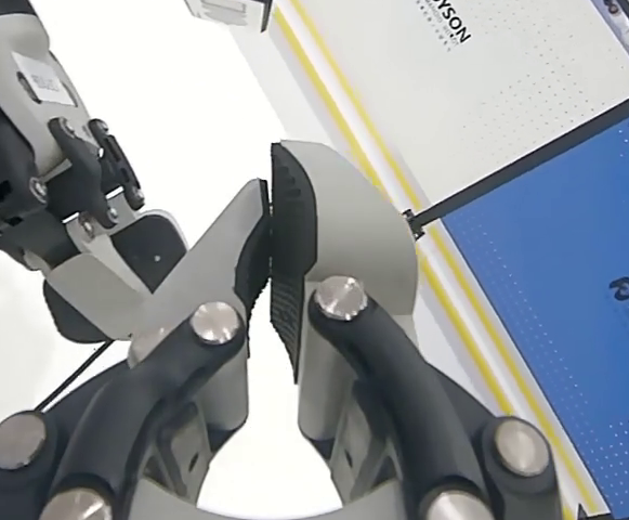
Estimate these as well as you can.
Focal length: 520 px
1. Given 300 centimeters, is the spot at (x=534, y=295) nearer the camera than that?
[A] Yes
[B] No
A
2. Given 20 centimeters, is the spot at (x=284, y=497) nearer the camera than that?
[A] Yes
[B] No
B
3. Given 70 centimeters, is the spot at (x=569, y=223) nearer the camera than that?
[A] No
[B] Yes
A
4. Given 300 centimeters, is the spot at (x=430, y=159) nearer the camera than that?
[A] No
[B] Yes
B
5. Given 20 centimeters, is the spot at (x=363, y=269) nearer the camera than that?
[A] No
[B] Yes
B
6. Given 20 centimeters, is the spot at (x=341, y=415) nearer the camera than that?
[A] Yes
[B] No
A
